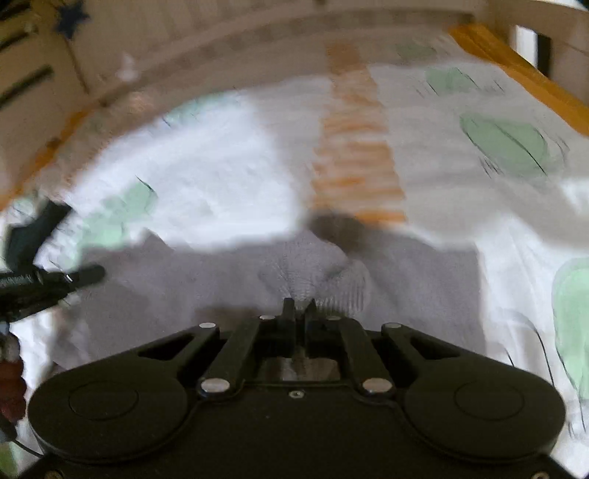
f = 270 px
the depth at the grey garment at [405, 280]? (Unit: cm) 16 cm
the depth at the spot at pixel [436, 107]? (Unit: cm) 36 cm
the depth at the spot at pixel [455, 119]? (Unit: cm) 32 cm
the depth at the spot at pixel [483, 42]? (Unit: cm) 50 cm
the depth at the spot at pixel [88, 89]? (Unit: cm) 96 cm
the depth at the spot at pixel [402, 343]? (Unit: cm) 8 cm
